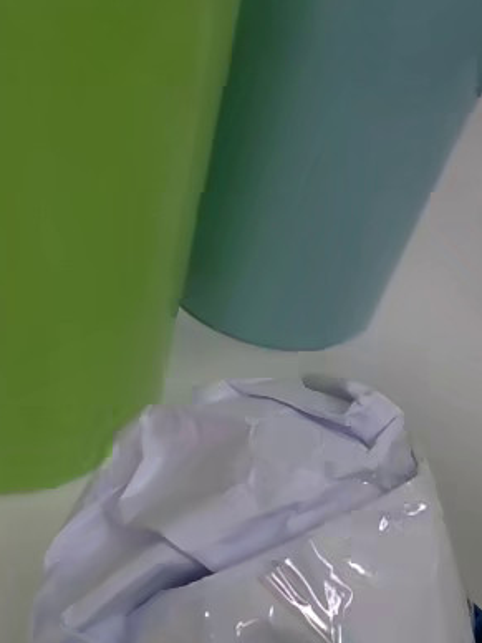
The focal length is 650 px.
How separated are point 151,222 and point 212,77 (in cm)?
5.0

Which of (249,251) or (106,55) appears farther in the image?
(249,251)

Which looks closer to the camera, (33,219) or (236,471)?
(236,471)

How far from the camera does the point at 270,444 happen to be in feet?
0.327

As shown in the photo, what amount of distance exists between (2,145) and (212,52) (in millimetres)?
67

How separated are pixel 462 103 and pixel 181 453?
26.5cm

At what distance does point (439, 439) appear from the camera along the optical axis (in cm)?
36.7

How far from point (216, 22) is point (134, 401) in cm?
16.4

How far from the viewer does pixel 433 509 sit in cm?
9.9

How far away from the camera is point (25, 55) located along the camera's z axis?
0.543ft

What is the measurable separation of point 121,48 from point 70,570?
0.131 m

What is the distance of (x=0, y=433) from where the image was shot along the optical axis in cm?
26.2

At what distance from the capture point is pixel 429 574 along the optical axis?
3.70 inches

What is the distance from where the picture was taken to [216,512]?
9.2cm

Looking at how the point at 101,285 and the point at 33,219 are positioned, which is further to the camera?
the point at 101,285

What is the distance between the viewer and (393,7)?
0.845 feet

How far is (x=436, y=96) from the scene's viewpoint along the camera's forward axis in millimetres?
293

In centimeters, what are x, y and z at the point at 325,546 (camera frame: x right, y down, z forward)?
(1.2, 3.2, 9.0)

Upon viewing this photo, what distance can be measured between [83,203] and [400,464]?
136 millimetres

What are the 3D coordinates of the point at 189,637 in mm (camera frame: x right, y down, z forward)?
(-7, 43, 84)

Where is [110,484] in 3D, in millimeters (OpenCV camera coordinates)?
(-21, 26, 103)

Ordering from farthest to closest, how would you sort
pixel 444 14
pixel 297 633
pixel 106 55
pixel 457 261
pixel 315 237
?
pixel 457 261 → pixel 315 237 → pixel 444 14 → pixel 106 55 → pixel 297 633

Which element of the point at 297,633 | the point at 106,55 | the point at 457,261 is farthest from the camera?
the point at 457,261
